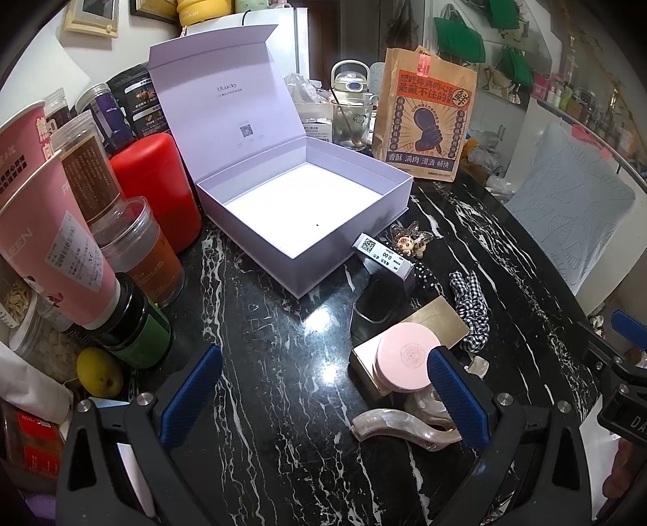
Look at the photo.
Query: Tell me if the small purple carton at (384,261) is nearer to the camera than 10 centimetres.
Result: No
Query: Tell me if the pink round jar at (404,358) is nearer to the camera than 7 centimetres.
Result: No
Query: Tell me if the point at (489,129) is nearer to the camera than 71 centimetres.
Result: No
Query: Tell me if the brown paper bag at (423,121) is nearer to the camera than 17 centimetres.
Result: No
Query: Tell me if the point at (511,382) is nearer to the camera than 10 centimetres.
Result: No
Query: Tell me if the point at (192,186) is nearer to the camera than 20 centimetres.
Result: No
